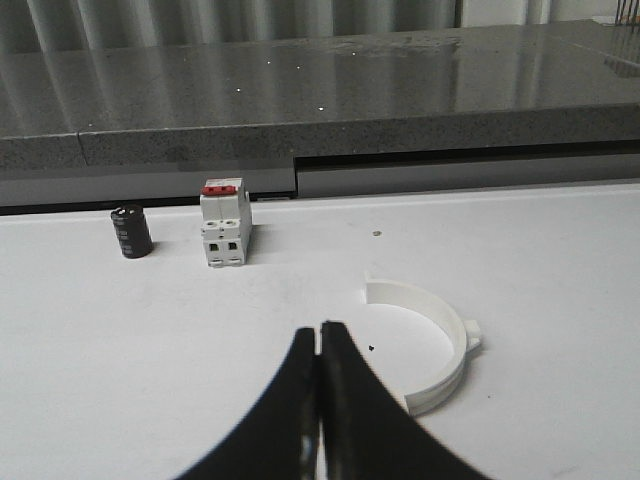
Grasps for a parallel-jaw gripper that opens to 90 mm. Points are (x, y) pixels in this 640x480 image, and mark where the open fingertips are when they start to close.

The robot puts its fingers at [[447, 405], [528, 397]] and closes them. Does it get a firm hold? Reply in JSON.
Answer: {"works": false, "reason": "finger_hits_object"}

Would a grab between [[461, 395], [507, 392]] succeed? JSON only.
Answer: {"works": false, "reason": "finger_hits_object"}

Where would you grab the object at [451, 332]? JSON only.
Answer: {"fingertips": [[434, 338], [473, 333]]}

